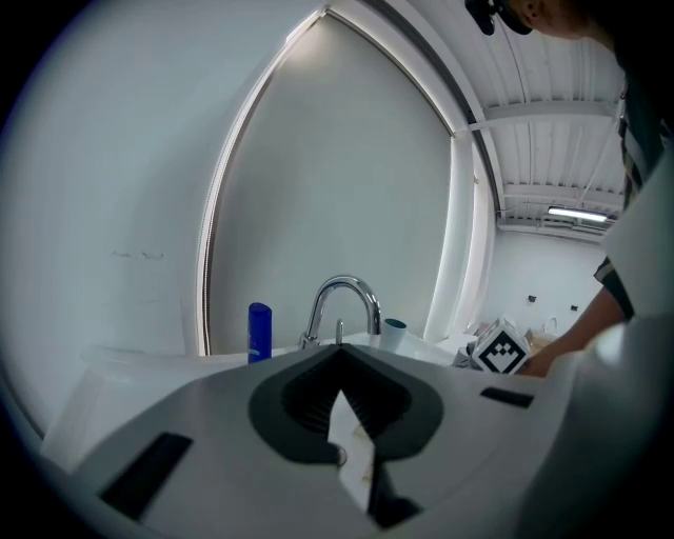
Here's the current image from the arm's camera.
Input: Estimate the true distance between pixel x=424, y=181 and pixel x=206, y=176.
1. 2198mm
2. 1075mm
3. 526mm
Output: 2
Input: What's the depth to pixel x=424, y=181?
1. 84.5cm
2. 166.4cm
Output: 1
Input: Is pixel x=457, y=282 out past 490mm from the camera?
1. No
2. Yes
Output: 2
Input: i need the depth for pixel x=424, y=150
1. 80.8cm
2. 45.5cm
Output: 1
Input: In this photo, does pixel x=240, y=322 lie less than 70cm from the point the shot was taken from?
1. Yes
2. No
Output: 1
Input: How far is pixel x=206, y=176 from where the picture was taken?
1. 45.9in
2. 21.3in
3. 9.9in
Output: 3
